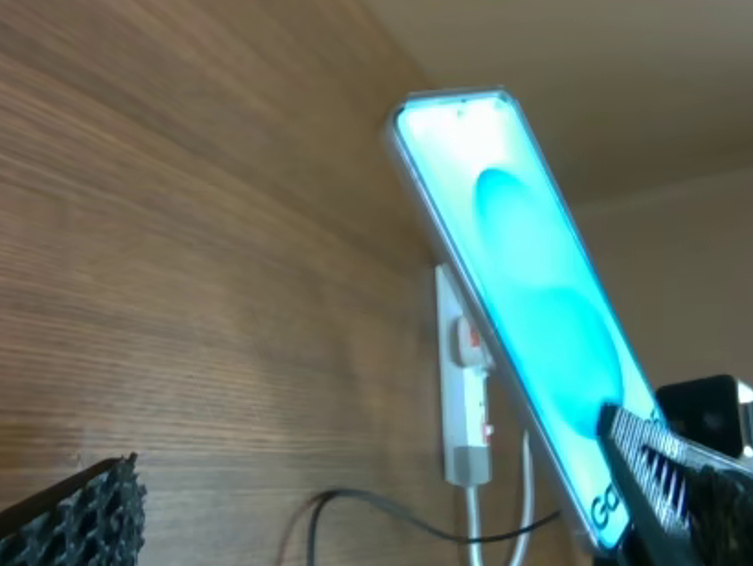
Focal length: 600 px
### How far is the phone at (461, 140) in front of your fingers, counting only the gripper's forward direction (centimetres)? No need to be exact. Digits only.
12

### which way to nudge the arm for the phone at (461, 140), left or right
right

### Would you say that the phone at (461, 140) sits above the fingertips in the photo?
yes

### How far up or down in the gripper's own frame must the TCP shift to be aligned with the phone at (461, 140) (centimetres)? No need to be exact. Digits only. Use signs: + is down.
-3

